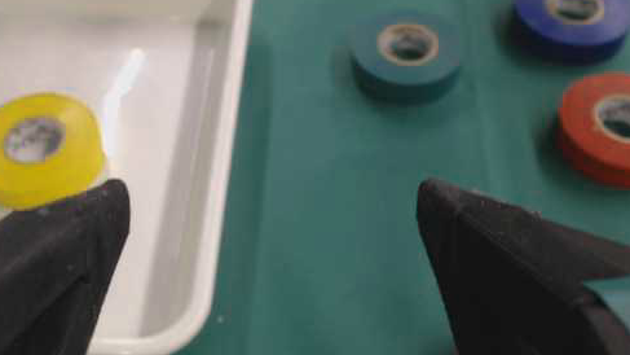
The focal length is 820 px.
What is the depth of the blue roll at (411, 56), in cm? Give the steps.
True span ≈ 6.7 cm
Endpoints: (353, 56), (461, 56)
Span in the image = 461 − 353 = 108 px
Depth = focal length × true span / span in the image = 820 × 6.7 / 108 = 50.9 cm
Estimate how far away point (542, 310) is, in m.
0.11
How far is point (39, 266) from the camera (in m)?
0.12
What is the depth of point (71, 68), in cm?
55.3
